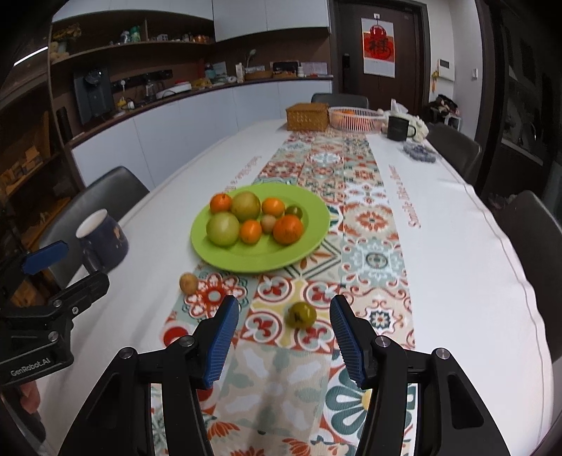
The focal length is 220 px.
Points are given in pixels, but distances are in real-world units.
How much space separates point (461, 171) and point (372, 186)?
1.359 ft

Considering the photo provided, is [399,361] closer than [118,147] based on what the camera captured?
Yes

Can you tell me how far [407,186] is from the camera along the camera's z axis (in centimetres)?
43.1

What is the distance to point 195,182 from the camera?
0.513 meters

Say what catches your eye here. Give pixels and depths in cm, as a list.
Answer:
- black mug [398, 127]: 66.1 cm
- green plate [309, 241]: 29.0 cm
- small brown fruit [188, 282]: 24.7 cm
- wicker box [307, 116]: 75.1 cm
- small green fruit [301, 314]: 20.5 cm
- dark blue mug [102, 240]: 26.6 cm

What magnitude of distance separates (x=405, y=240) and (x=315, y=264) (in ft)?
0.504

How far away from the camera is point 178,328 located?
0.730 ft

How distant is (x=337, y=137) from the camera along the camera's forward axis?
2.367 feet

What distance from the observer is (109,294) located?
258mm

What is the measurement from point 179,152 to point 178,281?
1222 millimetres

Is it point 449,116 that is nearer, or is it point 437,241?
point 437,241

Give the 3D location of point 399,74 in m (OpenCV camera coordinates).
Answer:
(1.175, -1.711, 1.473)

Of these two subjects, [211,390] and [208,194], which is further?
[208,194]

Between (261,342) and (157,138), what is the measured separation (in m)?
1.255

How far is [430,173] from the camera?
1.613 feet

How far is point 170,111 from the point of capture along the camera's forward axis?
1.006 metres

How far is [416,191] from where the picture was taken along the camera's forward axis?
0.414 metres

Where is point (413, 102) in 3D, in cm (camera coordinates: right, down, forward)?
(136.2, -146.8, 163.7)
